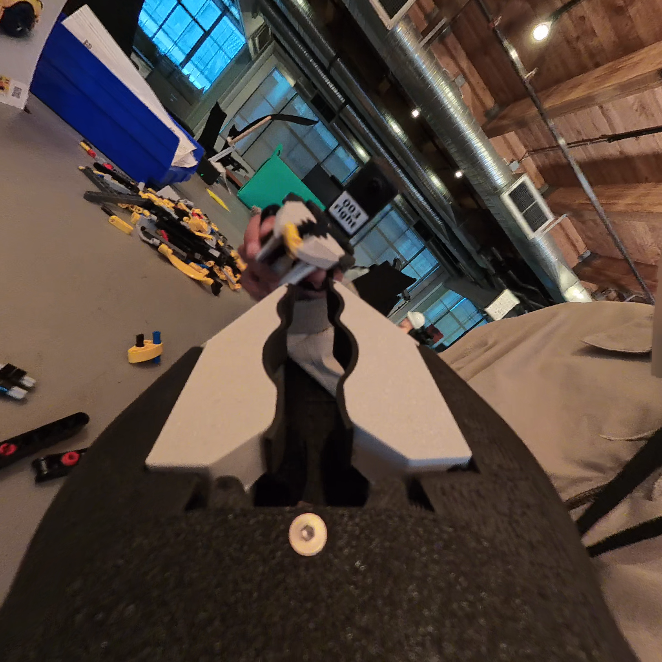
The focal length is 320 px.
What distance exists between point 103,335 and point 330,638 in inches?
9.21

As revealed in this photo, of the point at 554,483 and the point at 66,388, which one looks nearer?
the point at 66,388

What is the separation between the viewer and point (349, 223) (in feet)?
1.14

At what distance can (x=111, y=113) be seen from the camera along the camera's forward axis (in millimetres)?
434

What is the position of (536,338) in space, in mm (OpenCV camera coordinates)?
(229, 7, 371)

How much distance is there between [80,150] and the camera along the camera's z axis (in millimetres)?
400

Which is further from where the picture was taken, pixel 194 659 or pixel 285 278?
pixel 285 278

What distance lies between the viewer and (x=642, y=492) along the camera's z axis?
0.768ft

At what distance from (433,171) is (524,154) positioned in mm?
1264

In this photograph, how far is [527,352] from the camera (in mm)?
366

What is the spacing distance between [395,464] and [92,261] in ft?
0.99

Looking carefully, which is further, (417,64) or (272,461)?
(417,64)

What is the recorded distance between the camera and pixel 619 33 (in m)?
2.38

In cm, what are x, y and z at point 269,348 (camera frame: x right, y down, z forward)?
(-1.9, 0.5, 9.6)

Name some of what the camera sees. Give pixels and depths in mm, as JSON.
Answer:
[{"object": "blue bin", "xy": [101, 101], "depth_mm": 425}]

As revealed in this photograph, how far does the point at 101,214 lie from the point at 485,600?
423 millimetres

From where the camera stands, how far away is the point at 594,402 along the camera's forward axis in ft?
0.96

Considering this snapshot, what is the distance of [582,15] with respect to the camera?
2.45m
